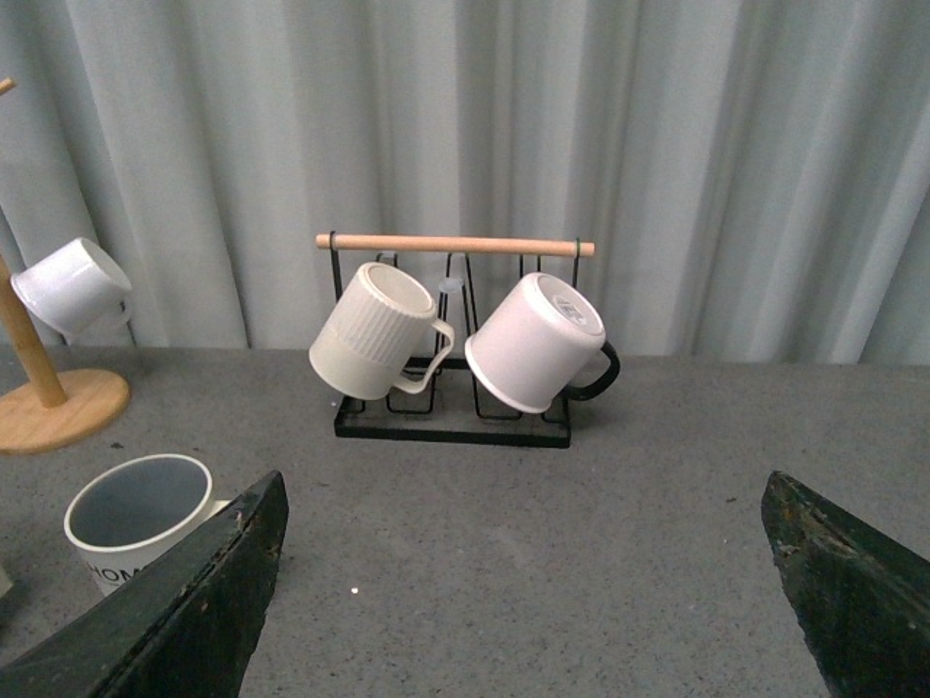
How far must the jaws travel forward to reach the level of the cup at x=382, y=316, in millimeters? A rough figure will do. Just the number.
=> 343
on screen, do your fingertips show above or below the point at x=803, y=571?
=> above
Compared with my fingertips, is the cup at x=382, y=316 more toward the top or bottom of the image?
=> top
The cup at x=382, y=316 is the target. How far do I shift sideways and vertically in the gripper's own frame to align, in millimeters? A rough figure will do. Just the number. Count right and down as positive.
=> (-76, 136)
